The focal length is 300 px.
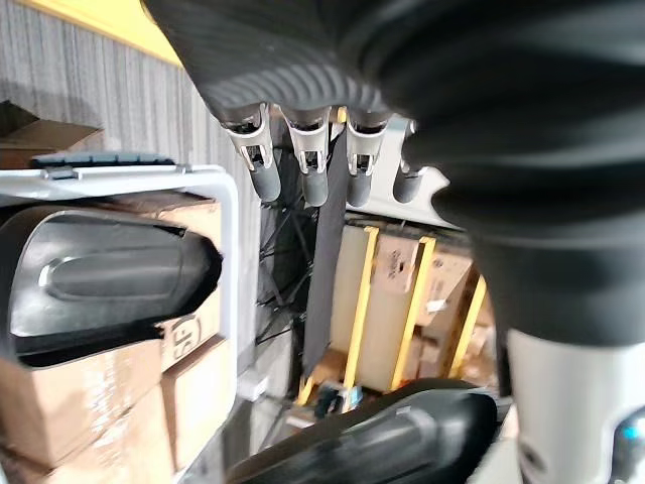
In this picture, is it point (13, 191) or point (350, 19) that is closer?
point (350, 19)

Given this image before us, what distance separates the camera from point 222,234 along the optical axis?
561 mm

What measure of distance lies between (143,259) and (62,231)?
3.71 inches

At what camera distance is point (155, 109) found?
87.0 centimetres

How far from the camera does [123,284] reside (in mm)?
338

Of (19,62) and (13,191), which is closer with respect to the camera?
(13,191)

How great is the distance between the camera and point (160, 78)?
0.862 meters

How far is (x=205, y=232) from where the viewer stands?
476 mm

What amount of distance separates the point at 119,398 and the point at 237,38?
0.447 metres

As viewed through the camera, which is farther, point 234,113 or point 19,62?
point 19,62

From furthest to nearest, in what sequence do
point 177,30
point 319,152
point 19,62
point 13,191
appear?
point 19,62 → point 13,191 → point 319,152 → point 177,30

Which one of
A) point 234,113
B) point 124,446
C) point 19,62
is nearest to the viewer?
point 234,113

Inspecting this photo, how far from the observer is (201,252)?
45.4 cm

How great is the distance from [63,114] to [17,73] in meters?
0.101

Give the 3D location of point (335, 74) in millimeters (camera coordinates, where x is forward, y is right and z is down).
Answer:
(69, 0, -39)

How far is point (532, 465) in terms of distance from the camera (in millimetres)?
58

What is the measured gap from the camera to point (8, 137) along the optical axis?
1.811 feet

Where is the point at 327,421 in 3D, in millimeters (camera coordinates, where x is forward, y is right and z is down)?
(313, -7, 176)

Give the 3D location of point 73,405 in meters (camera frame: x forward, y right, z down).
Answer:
(0.307, -0.265, 0.159)

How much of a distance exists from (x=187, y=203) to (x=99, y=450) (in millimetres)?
320

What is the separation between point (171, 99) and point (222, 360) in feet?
2.573

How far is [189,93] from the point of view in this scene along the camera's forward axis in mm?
974

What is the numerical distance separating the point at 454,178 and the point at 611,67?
26 mm
